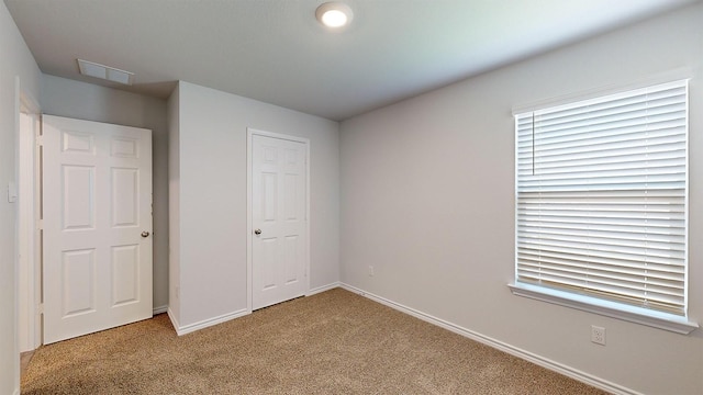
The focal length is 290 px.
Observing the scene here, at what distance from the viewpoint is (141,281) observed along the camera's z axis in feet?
9.68

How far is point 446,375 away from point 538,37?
7.99ft

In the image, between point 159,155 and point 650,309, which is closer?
point 650,309

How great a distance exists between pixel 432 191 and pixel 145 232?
2.96 meters

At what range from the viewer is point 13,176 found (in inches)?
69.6

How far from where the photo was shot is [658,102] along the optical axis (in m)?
1.75

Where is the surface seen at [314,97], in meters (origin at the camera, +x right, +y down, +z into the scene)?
(-0.39, -1.07, 3.09)

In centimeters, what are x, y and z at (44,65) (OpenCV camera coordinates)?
(-250, -108, 236)

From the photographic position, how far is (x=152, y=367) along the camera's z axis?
7.15ft

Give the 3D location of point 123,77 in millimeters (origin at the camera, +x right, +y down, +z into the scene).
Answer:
(-2024, -1068, 2570)

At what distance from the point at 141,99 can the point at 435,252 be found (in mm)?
3439

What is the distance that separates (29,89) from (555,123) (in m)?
3.88

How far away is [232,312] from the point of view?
3025 millimetres

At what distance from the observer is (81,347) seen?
244 centimetres

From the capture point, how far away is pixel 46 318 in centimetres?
249

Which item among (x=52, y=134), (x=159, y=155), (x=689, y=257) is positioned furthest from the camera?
(x=159, y=155)

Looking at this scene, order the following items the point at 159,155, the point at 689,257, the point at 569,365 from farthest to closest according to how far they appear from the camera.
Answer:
the point at 159,155
the point at 569,365
the point at 689,257

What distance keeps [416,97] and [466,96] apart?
1.84 ft

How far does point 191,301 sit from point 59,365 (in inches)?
36.7

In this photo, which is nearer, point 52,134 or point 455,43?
point 455,43

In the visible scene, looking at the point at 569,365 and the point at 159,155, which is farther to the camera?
the point at 159,155

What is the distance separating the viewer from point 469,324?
2.64m

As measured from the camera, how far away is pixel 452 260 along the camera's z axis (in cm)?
277
